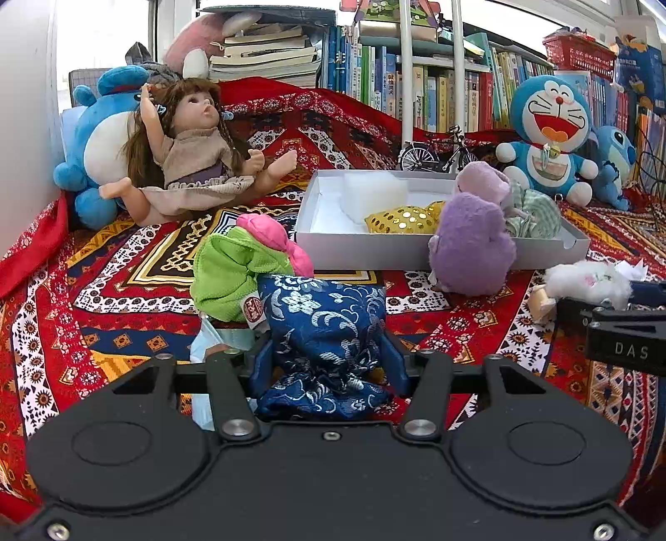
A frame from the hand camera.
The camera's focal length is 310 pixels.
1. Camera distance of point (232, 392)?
2.9 inches.
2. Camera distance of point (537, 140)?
17.5 inches.
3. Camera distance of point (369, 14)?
19.5 inches.
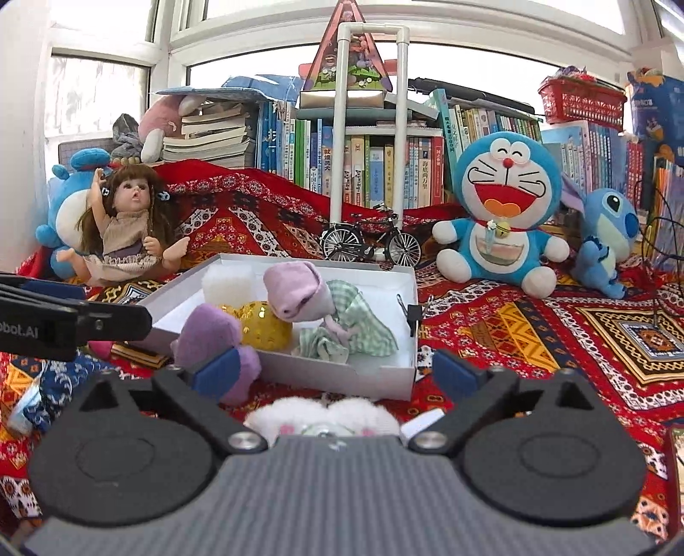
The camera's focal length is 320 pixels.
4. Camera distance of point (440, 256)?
19.0 inches.
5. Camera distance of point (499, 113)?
20.6 inches.
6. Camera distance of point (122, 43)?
20.2 inches.
